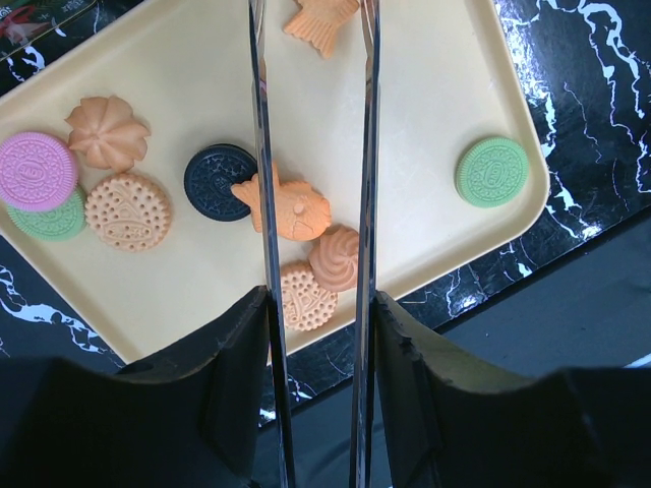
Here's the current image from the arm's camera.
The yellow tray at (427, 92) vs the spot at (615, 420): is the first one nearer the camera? No.
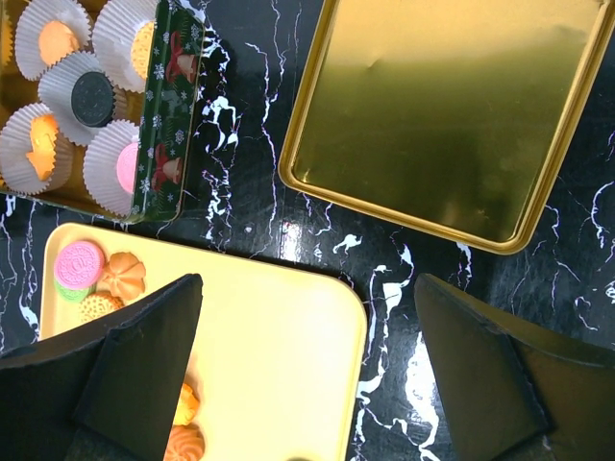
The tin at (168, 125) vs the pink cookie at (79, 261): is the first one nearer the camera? Yes.
